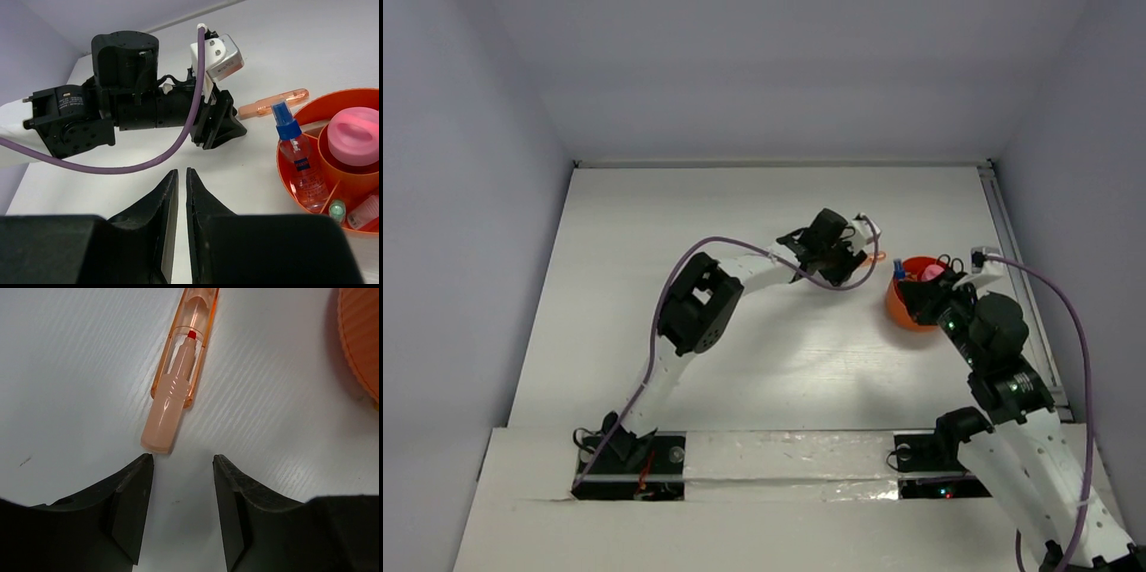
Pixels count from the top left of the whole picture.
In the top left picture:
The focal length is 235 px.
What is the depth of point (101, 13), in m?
0.734
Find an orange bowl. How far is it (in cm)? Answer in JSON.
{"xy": [340, 100], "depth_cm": 25.7}
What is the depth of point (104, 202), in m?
0.495
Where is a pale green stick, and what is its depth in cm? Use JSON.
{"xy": [336, 208], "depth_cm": 19.8}
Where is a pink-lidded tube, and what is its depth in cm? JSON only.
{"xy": [355, 135], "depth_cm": 17.2}
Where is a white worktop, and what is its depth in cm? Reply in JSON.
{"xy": [296, 47], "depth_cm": 41.7}
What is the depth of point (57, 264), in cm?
3.0
